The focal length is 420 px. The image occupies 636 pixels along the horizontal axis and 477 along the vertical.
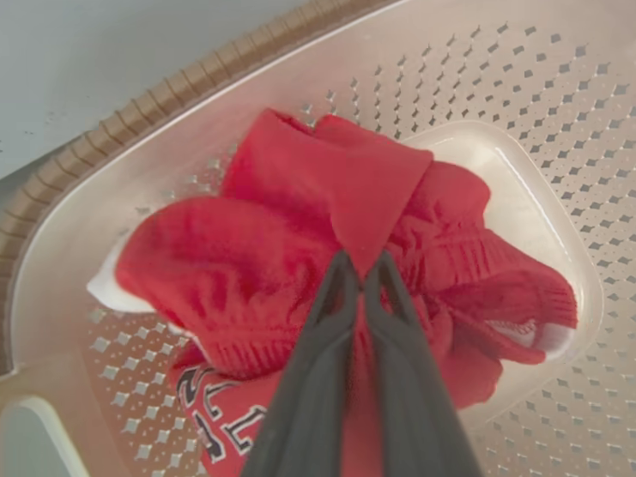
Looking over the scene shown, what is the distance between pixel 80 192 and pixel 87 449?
0.302 feet

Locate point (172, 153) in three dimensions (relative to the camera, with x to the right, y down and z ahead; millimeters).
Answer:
(-57, -34, 176)

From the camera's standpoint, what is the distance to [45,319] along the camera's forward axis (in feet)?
0.538

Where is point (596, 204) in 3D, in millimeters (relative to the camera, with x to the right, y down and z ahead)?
(178, -22, 249)

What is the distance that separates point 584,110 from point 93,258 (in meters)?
0.257

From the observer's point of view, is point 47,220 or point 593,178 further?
point 593,178

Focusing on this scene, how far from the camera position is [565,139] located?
244 millimetres

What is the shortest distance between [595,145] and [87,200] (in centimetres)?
25.8

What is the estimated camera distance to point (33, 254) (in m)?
0.155

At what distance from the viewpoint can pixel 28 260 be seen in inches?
6.04

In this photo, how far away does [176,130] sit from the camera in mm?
167

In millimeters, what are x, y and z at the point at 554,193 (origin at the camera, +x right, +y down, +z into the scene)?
(162, -31, 271)

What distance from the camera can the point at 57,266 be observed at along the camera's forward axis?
16.7 cm

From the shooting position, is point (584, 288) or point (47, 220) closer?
point (47, 220)

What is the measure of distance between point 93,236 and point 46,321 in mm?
35

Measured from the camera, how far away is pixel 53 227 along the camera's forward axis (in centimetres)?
15.9

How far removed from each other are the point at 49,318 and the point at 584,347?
0.963 feet

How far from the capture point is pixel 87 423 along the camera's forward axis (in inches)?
6.54

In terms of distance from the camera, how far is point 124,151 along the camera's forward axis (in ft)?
0.532

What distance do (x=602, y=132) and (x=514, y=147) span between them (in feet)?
0.204

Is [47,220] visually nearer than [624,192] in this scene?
Yes
